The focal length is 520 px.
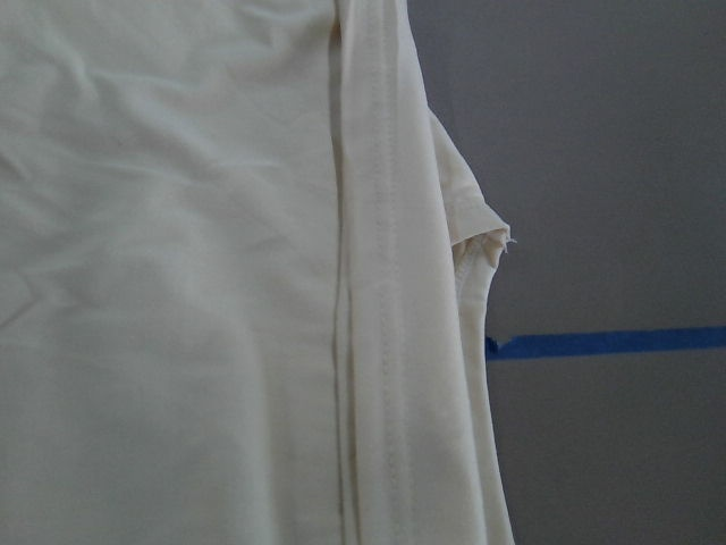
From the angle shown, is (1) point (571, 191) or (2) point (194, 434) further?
(1) point (571, 191)

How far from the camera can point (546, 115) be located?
274 millimetres

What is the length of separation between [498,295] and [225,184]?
0.409 ft

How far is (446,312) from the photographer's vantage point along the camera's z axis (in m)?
0.21

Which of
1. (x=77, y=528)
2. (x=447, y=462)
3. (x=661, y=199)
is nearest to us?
(x=77, y=528)

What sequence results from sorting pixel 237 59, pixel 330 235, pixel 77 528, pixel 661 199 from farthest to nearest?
pixel 661 199 → pixel 237 59 → pixel 330 235 → pixel 77 528

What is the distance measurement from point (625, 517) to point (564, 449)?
35 mm

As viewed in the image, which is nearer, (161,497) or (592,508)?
(161,497)

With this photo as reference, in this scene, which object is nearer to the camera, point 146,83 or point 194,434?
point 194,434

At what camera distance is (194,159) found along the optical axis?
21.4cm

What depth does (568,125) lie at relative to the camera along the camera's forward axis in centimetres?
27.5

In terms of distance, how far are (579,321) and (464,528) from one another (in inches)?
4.07

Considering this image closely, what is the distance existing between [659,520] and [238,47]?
0.27 meters

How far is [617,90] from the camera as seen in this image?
0.961 feet

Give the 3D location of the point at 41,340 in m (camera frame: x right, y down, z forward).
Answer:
(-0.109, 0.023, 0.177)

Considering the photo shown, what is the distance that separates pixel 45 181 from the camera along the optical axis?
20.1cm

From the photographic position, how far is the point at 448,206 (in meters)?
0.23

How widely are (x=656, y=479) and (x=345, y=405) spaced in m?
0.14

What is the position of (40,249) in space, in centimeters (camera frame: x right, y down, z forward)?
(-11.7, -0.8, 18.8)

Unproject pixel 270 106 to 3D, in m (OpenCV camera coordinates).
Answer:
(-0.042, -0.074, 0.236)

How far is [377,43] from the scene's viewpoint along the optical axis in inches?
9.98

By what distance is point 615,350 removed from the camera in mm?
234

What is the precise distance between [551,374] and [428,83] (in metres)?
0.15
